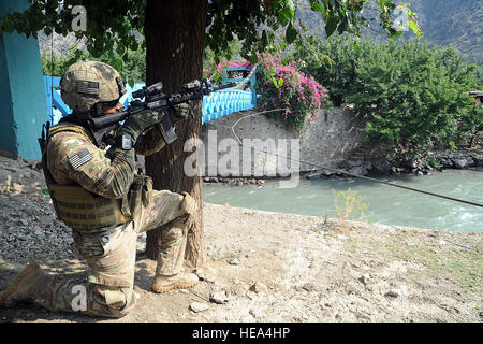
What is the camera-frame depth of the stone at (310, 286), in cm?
296.5
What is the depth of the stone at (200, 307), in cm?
249.0
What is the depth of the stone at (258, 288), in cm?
282.8
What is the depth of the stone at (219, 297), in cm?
262.3
